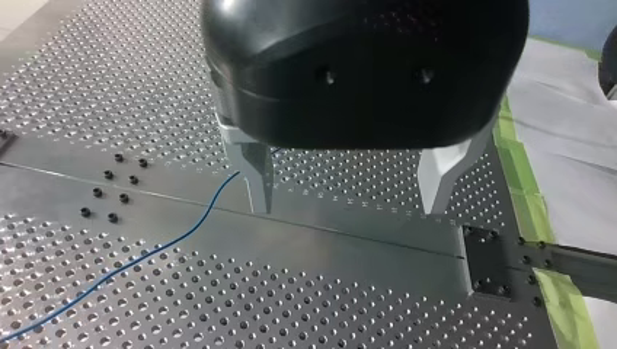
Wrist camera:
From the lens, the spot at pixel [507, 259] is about 0.56 meters away.
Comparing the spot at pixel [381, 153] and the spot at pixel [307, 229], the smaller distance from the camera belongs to the spot at pixel [307, 229].
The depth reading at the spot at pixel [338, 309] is 0.47 meters.
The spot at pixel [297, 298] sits 0.47 meters from the camera.
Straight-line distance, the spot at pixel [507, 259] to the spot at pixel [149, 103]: 0.53 meters.
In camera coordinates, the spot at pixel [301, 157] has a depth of 0.62 meters.
